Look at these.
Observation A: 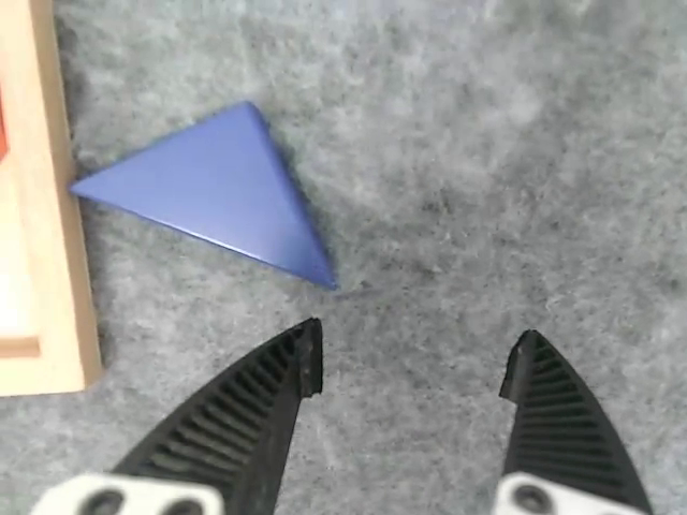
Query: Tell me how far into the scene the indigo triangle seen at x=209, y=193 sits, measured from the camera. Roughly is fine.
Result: About 12 cm.
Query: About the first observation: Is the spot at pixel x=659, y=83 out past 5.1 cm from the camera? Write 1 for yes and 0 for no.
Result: 1
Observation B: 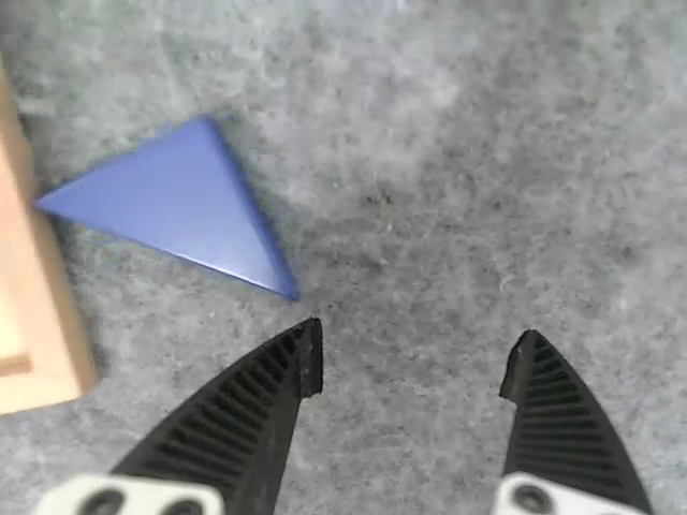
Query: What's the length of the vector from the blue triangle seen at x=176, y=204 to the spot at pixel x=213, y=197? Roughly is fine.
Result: About 1 cm.
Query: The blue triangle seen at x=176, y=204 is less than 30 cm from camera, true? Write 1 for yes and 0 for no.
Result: 1
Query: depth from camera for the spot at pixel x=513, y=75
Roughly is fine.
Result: About 12 cm.
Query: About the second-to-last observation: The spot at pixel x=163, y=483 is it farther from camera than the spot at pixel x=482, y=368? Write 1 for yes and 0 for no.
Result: 0
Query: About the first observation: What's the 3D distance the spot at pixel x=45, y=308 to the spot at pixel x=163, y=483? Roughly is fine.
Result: About 7 cm.
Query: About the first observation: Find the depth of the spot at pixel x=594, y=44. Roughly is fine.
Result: About 12 cm.
